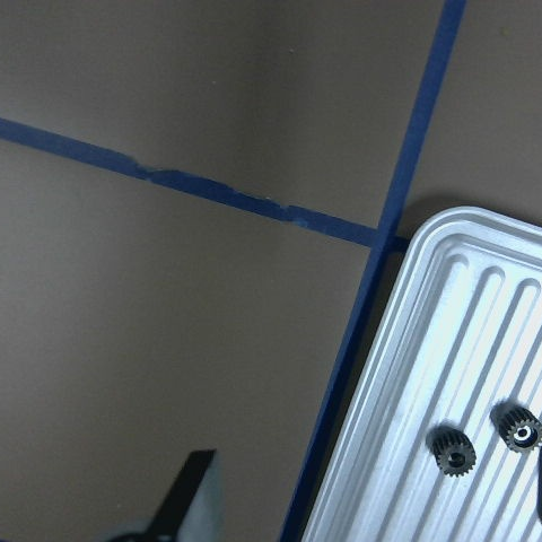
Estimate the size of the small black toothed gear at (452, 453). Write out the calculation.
Actual size ≈ 2.2 cm
Edges: (436, 462), (471, 444)
Apparent size = √((471 - 436)² + (462 - 444)²) = 39 px
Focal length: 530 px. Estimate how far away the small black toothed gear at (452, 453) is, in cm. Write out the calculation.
Distance from the camera = focal length · actual size / apparent size = 530 · 2.2 / 39 = 29.9 cm
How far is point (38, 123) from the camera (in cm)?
26.5
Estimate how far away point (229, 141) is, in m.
0.266
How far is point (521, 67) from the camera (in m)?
0.259
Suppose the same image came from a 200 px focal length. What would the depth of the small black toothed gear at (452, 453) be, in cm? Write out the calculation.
Distance from the camera = focal length · actual size / apparent size = 200 · 2.2 / 39 = 11.3 cm
